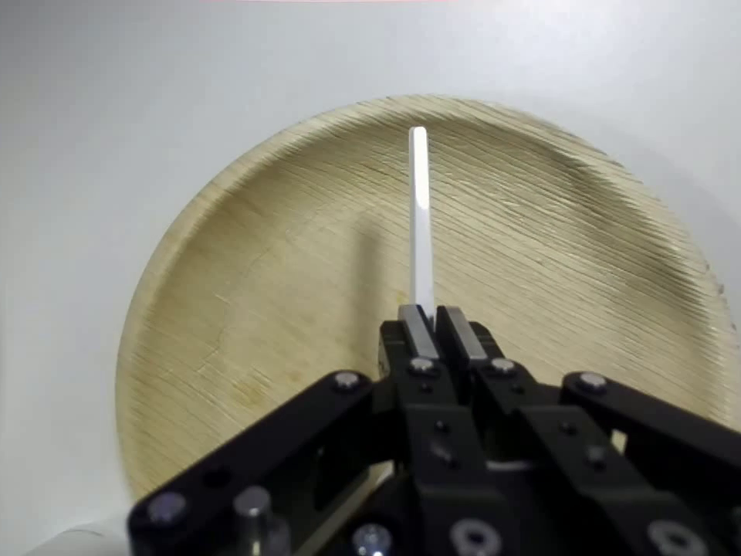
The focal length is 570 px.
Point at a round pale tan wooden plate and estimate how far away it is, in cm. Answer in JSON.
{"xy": [272, 271], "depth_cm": 24.3}
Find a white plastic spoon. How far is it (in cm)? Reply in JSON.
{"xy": [420, 216], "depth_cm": 18.8}
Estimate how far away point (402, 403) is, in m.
0.115
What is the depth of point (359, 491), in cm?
12.4
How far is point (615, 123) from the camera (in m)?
0.243
